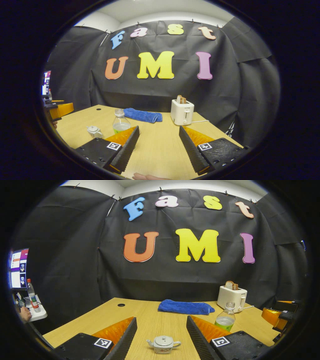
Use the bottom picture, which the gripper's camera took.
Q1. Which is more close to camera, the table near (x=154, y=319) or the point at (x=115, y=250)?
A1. The table near (x=154, y=319).

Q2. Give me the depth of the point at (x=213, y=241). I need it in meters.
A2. Approx. 0.662 m.

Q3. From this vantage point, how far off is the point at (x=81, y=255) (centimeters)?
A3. Approx. 66.0 cm.

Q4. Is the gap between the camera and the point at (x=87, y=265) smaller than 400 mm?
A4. No.

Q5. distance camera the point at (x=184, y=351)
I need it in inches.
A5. Approx. 8.0 in.

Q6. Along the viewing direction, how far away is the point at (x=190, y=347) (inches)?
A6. Approx. 8.8 in.

